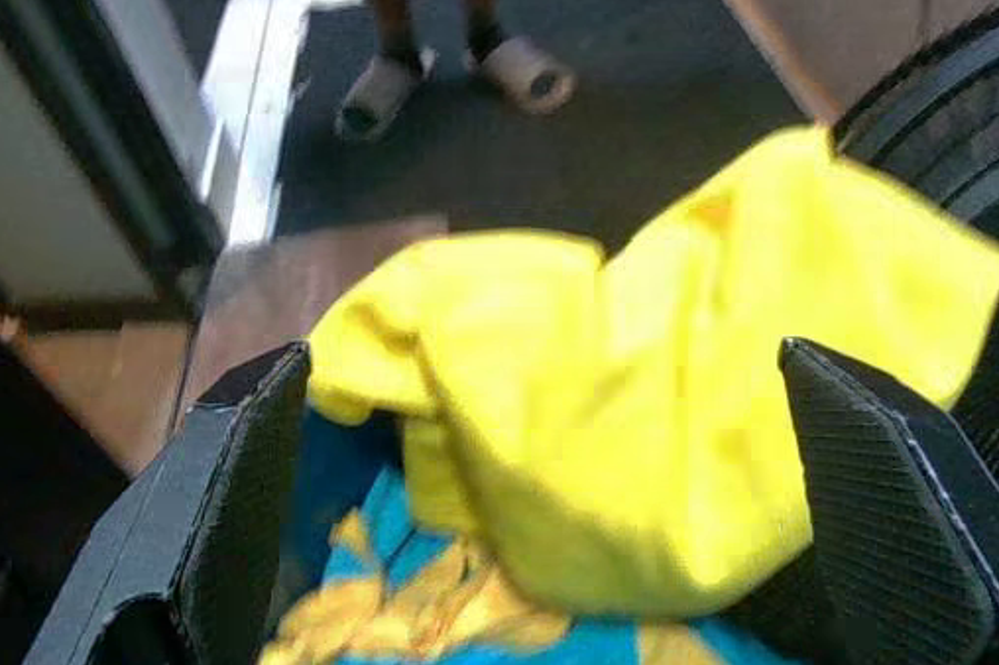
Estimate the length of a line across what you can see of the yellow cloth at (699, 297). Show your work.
Actual size ≈ 26.0 cm
Endpoints: (462, 532), (839, 160)
Apparent size = √((839 − 462)² + (532 − 160)²) = 530 px
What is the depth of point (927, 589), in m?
0.074
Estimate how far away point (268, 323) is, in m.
1.150
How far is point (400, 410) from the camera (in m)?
0.390
